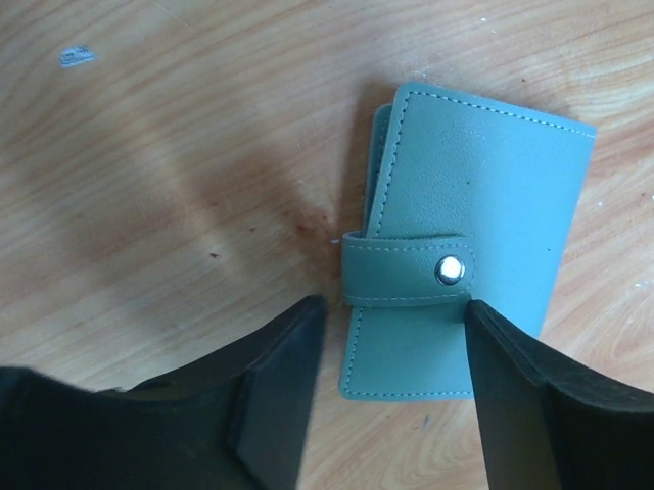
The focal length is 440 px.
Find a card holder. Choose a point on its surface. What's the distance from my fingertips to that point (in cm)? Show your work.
Where the fingertips would meet: at (389, 304), depth ≈ 14.9 cm
Card holder: at (477, 160), depth ≈ 13.3 cm
Ahead = object depth - fingertip depth = 13.3 - 14.9 = -1.6 cm
Right of the fingertips ≈ 2.7 cm
Down from the fingertips ≈ -4.5 cm
Total distance = √(ahead² + right² + down²) = √((-1.6)² + 2.7² + (-4.5)²) = 5.5 cm
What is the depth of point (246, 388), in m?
0.073
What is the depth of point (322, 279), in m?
0.149
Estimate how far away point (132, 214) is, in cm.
12.5
